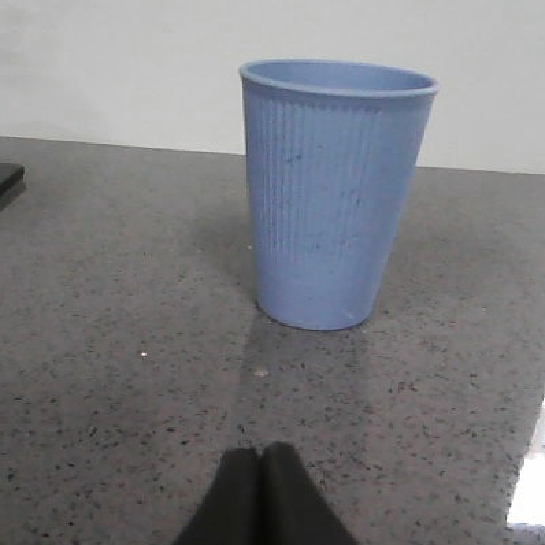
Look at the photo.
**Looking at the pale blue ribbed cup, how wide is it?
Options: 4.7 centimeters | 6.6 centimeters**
6.6 centimeters

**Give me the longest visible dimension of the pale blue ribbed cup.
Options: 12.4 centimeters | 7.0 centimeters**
12.4 centimeters

